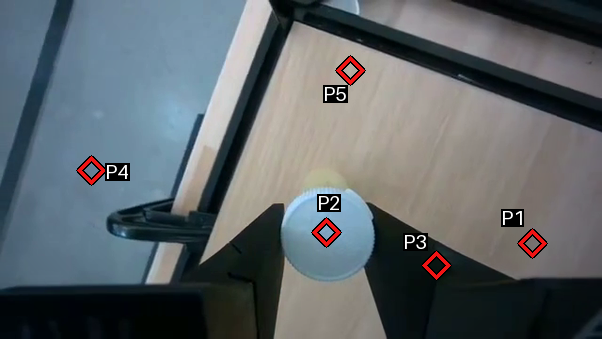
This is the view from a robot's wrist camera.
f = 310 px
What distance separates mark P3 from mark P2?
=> 3.1 centimeters
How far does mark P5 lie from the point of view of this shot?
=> 14.8 centimeters
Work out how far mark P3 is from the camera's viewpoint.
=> 6.2 centimeters
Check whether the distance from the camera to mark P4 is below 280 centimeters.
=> Yes
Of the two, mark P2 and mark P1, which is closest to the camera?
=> Mark P2
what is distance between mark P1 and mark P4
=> 139.3 centimeters
